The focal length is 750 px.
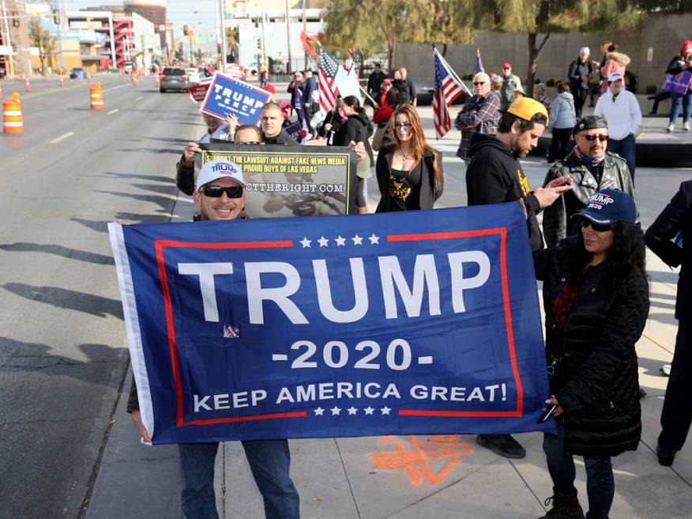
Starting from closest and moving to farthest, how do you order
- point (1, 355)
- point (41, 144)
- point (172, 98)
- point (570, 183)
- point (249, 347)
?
point (249, 347) → point (570, 183) → point (1, 355) → point (41, 144) → point (172, 98)

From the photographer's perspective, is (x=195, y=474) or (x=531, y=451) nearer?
(x=195, y=474)

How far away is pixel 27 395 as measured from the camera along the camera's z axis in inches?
222

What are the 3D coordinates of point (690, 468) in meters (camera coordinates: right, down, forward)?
(1.97, 1.20, 4.27)

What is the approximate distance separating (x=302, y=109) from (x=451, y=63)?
30712mm

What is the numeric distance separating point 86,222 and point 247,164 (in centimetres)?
675

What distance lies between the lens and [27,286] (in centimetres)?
827

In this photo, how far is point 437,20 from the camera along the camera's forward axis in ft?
128

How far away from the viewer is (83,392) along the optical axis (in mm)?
5732

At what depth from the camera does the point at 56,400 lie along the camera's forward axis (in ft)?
18.3

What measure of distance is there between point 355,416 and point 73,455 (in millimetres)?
2438

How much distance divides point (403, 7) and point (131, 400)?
128ft

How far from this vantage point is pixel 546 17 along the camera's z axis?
80.1 feet

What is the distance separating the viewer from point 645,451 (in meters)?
4.48

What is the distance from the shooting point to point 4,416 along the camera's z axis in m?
5.28

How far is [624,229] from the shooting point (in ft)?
10.4

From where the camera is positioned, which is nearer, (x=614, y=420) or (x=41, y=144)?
(x=614, y=420)

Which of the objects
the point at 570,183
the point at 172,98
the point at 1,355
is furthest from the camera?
the point at 172,98

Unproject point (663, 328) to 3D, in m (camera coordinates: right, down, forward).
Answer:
(2.80, 0.61, 6.57)

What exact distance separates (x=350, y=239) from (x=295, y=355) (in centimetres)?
54

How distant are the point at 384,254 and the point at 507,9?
851 inches

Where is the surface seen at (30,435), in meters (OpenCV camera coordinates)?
(-2.09, 1.17, 5.03)

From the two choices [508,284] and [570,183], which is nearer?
[508,284]
